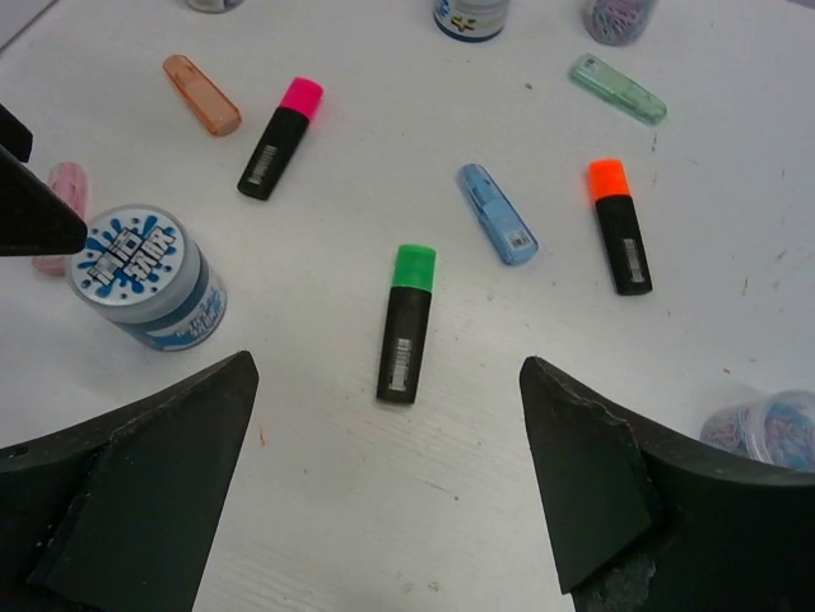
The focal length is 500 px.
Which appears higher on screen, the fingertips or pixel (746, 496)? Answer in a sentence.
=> The fingertips are higher in the picture.
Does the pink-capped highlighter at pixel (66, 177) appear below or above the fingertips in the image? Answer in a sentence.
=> The pink-capped highlighter at pixel (66, 177) appears above the fingertips in the image.
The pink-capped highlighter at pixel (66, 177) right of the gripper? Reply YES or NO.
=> NO
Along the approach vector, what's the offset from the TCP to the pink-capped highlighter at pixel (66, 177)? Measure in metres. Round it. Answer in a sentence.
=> Moving straight along its axis, the tool tip reaches the level of the pink-capped highlighter at pixel (66, 177) after 0.21 m.
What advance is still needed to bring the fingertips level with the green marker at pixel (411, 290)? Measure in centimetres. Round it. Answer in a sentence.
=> The approach depth from the fingertips to the green marker at pixel (411, 290) is about 13 cm.
